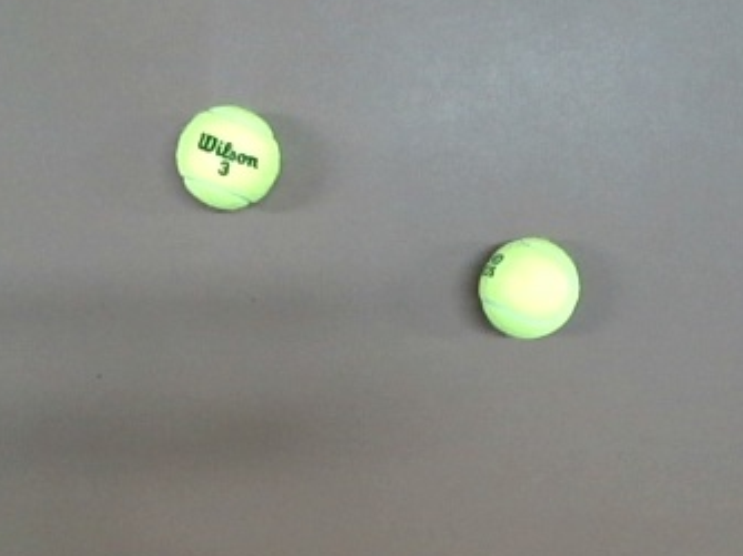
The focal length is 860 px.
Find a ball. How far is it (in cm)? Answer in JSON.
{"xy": [230, 159], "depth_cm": 55.5}
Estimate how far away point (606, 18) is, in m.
0.60
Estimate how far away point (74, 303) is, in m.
0.63
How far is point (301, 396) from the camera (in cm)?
64.7
